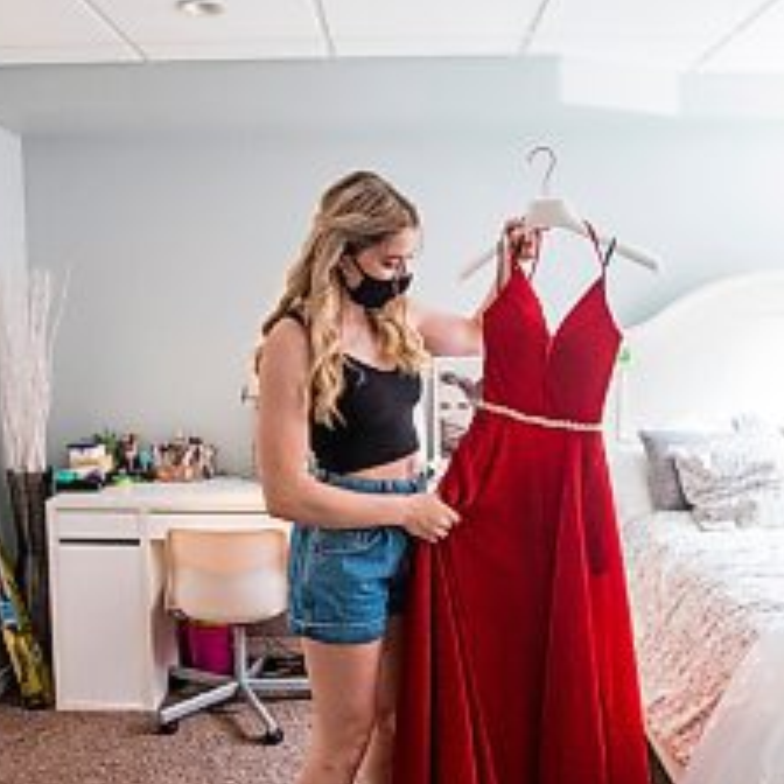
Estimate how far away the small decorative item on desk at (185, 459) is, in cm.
333.6
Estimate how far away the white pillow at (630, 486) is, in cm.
303.5
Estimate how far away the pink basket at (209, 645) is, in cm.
325.1
